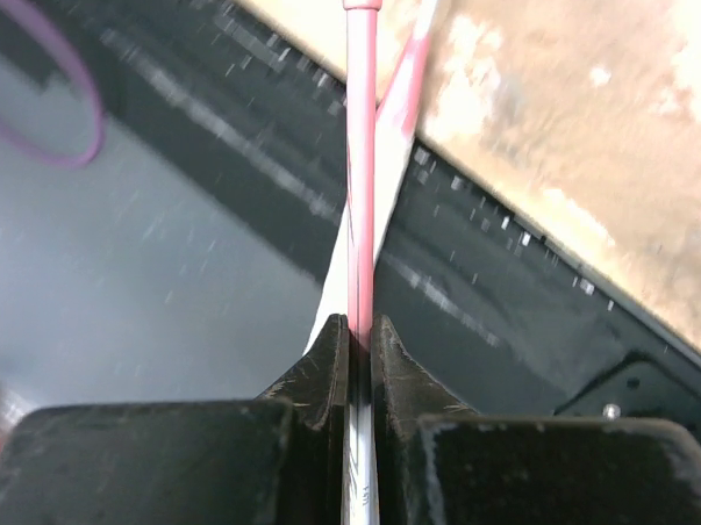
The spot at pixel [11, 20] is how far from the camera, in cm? 30.3 centimetres from the camera.
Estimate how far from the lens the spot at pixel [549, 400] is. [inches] Around 10.8 inches.
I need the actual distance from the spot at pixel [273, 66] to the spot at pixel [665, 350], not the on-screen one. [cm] That's roughly 26.5 centimetres.
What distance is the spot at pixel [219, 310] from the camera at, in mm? Close to 344 millimetres.
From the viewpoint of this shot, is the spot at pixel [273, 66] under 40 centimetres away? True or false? True.
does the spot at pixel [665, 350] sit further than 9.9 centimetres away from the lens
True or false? True.
